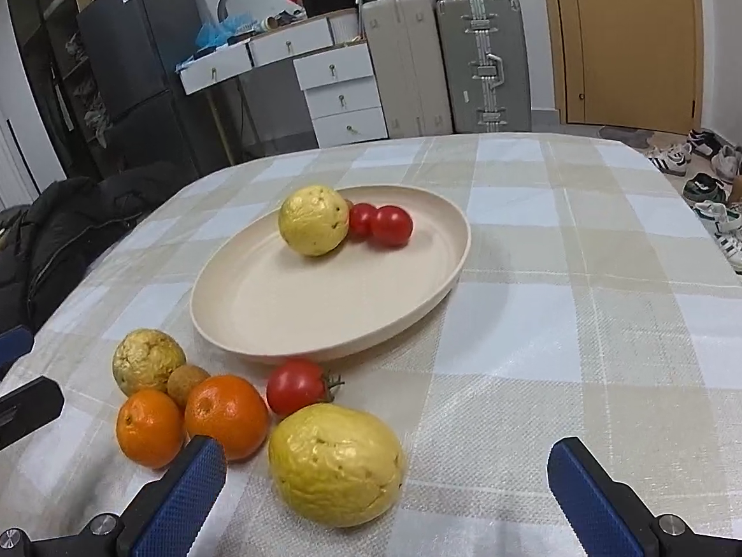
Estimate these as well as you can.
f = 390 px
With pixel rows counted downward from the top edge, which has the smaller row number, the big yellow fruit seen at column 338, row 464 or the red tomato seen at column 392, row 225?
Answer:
The red tomato.
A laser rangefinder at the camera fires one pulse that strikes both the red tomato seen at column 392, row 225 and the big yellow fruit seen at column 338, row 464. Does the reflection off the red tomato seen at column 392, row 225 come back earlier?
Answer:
No.
